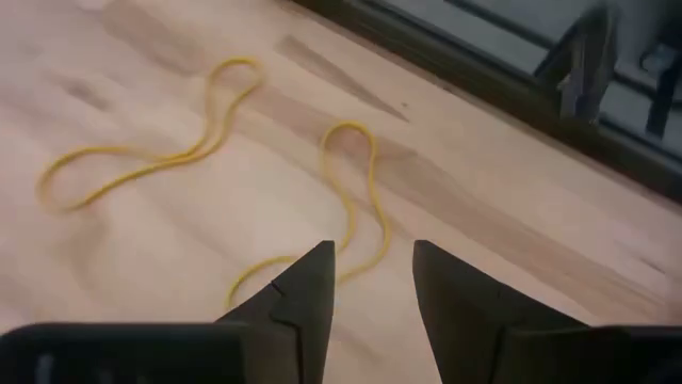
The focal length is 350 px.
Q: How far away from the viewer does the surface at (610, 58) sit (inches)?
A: 8 inches
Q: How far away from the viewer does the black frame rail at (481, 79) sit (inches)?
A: 9 inches
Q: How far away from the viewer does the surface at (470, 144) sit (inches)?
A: 9 inches
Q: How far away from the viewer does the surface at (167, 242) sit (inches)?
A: 7 inches
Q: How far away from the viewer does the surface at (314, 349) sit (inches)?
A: 3 inches
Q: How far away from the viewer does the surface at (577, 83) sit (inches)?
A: 9 inches
